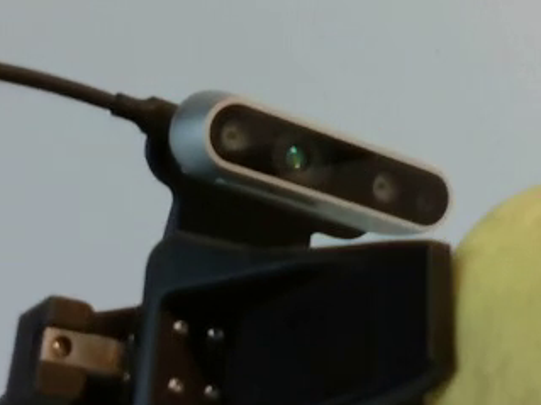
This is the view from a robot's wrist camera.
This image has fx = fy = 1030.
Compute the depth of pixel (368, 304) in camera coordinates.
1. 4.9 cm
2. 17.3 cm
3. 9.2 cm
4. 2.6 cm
2

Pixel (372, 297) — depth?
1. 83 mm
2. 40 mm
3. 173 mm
3

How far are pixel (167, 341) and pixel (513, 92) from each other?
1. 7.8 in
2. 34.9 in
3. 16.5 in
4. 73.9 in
3

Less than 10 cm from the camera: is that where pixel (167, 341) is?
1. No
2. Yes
1

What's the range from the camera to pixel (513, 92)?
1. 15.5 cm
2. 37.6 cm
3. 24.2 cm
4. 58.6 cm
4

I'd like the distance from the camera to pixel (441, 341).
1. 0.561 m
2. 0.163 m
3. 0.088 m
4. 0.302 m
2

